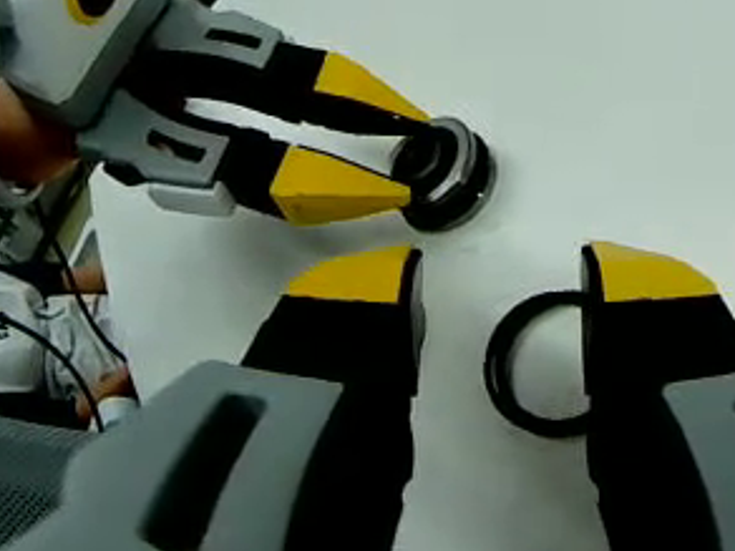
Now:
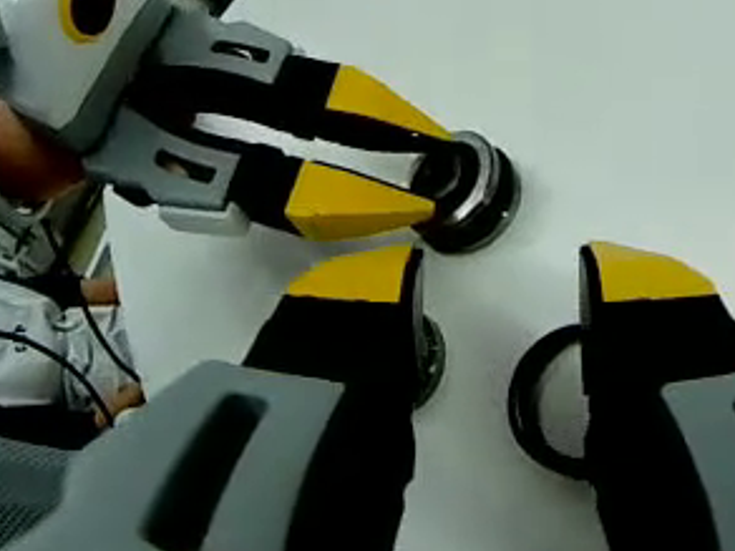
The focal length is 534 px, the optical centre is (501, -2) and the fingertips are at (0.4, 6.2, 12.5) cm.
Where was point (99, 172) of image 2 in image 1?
[93, 149]
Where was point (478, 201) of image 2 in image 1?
[455, 182]
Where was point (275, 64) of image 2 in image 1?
[266, 50]
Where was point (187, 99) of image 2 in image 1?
[179, 83]
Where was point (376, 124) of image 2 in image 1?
[360, 107]
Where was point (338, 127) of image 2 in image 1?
[324, 110]
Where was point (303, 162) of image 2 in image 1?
[289, 146]
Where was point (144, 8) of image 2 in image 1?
out of view
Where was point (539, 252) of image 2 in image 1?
[516, 231]
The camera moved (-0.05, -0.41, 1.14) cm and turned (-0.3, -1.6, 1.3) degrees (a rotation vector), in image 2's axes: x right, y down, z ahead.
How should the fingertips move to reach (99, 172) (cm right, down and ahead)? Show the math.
Match in image 1: (93, 149)
Lens distortion: too large to triangulate
Depth ≈ 13.8 cm
Right of the camera ≈ -13.8 cm
Down from the camera ≈ 6.0 cm
From the fingertips = (right, down, depth) - fingertips = (-13.8, 6.0, 13.8) - (0.4, 6.2, 12.5) = (-14.2, -0.2, 1.3) cm
Between the fingers? no
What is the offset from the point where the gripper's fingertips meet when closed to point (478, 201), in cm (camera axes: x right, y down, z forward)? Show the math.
Match in image 1: (455, 182)
Lens distortion: too large to triangulate
Depth ≈ 16.3 cm
Right of the camera ≈ -0.7 cm
Down from the camera ≈ 6.5 cm
From the fingertips = (right, down, depth) - fingertips = (-0.7, 6.5, 16.3) - (0.4, 6.2, 12.5) = (-1.1, 0.3, 3.8) cm
Between the fingers? no
